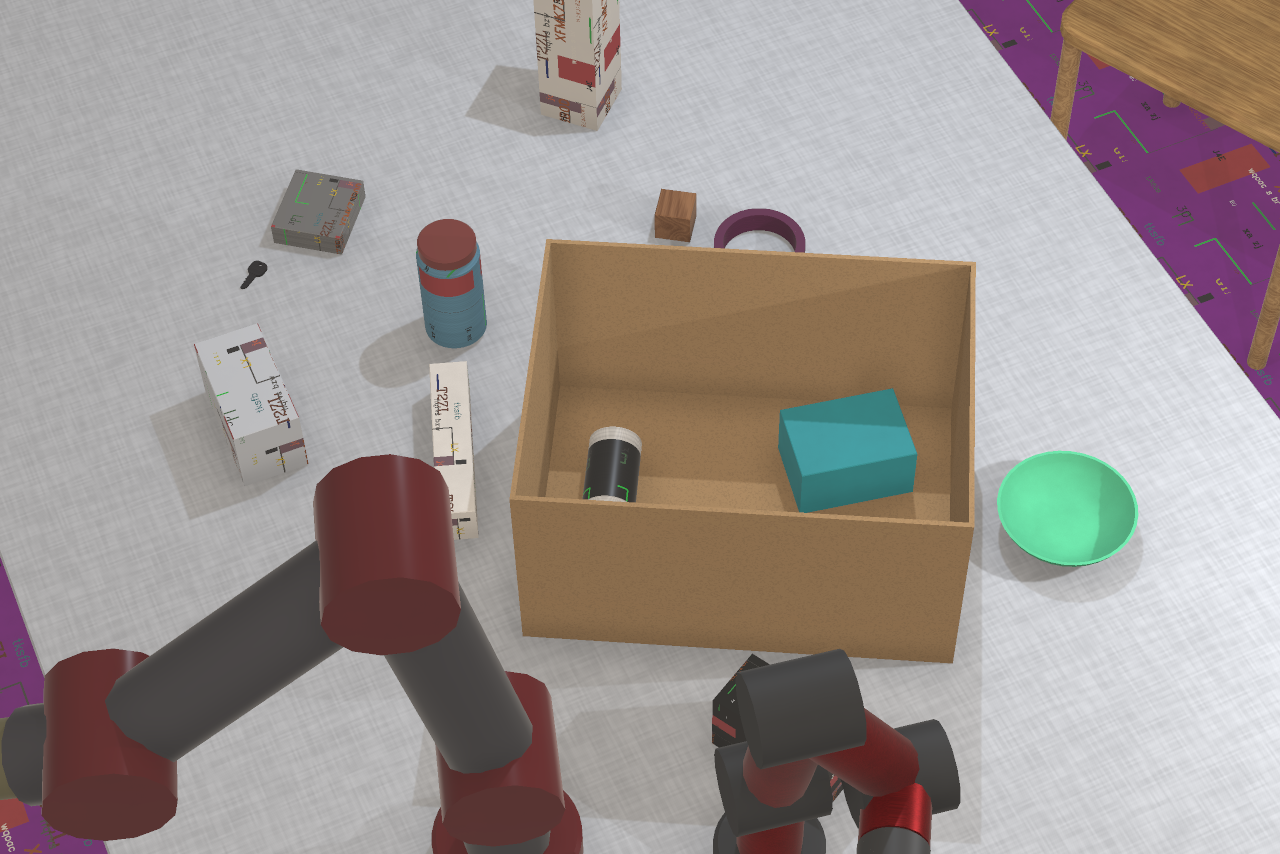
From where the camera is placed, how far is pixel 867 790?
6.594 feet

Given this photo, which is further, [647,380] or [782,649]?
[647,380]

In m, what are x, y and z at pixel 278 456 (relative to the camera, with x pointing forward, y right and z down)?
(2.460, -0.351, 0.029)

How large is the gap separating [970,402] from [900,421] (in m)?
0.187

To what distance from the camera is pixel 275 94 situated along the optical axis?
279.6 cm

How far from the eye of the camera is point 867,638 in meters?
2.318

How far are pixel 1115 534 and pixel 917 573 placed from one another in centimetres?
27.7

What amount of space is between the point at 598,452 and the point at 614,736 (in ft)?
0.946

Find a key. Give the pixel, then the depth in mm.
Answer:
(254, 272), 2636 mm

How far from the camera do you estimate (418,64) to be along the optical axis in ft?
9.256

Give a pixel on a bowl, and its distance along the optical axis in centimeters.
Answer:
[1067, 508], 243.9 centimeters

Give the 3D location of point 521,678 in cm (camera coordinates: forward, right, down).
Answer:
(209.7, -9.8, 20.8)

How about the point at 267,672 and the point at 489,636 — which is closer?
the point at 267,672

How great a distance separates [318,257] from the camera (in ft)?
8.700

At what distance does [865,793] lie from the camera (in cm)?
202.2

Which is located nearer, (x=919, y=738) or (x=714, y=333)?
(x=919, y=738)

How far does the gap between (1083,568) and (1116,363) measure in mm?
255

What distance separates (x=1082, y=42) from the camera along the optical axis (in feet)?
11.471

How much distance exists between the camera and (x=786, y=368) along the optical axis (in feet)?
8.159
